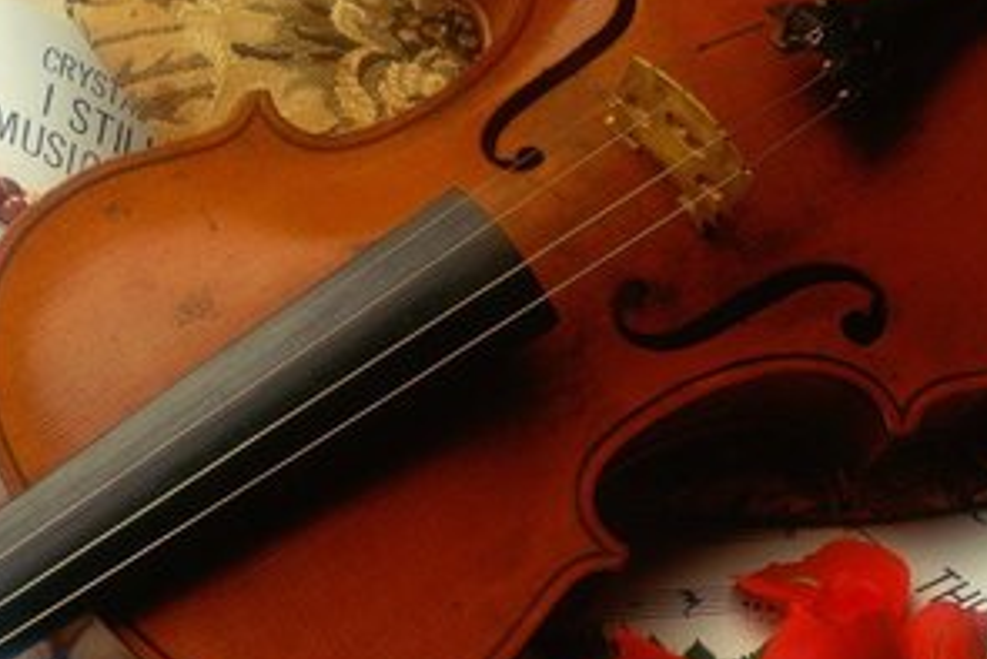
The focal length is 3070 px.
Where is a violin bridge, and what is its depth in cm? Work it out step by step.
Location: (680, 142)
Opposite edges: (627, 68), (731, 209)
Apparent size = √((731 - 627)² + (209 - 68)²) = 175 px
Physical size ≈ 4.5 cm
Depth = focal length × physical size / apparent size = 3070 × 4.5 / 175 = 78.9 cm
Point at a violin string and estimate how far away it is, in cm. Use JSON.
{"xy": [269, 473], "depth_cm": 74.3}
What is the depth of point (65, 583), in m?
0.727
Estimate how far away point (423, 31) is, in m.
0.899
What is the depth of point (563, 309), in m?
0.783
